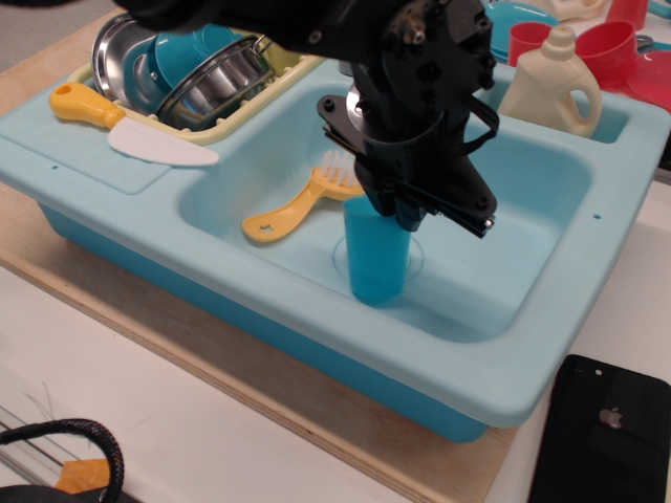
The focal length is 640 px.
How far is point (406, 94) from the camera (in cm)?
21.7
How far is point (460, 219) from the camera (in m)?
0.309
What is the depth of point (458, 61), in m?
0.216
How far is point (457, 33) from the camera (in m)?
0.225
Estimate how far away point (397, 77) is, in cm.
20.5
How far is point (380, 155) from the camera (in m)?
0.295
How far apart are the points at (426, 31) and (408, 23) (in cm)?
0.6
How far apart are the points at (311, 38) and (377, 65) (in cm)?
3.4
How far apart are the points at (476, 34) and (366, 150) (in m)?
0.092
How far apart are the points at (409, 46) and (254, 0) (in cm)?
5.7
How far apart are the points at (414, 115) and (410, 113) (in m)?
0.004
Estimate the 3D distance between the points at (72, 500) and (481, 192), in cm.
21.8
